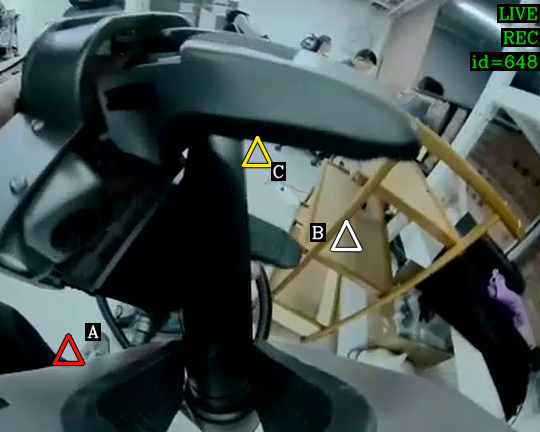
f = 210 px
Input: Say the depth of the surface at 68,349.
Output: ~420 millimetres.
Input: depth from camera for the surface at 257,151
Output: ~1977 millimetres.
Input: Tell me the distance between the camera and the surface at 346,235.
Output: ~657 millimetres.
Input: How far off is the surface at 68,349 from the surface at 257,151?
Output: ~1963 millimetres.
